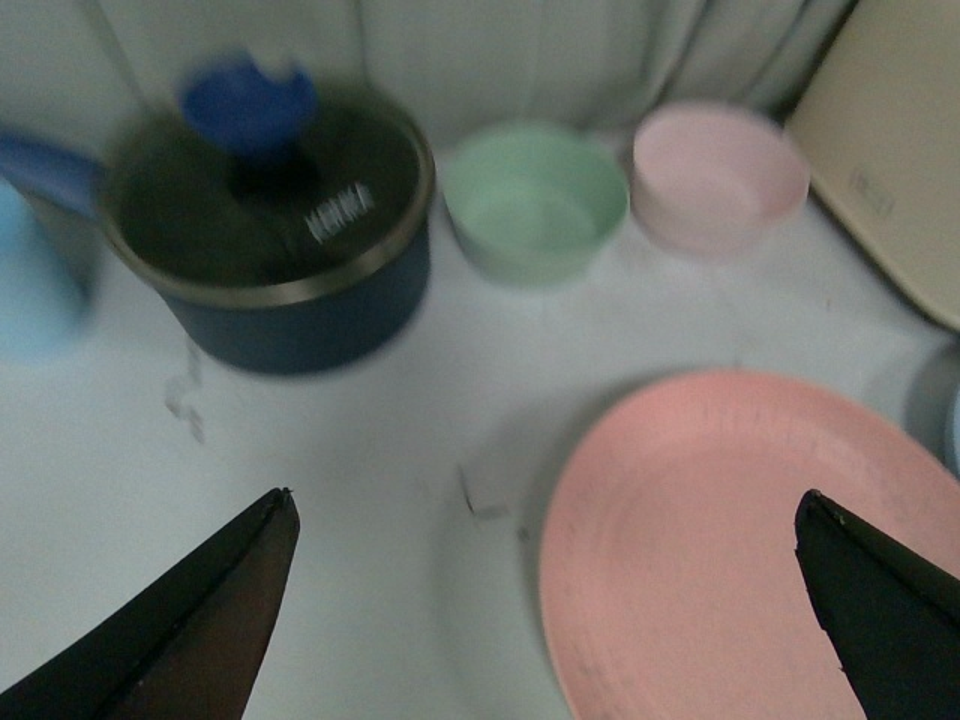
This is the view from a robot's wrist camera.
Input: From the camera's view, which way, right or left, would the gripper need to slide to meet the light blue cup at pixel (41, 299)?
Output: Left
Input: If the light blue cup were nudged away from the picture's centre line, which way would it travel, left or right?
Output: Left
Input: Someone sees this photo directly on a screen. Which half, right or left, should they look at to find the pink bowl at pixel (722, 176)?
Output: Right
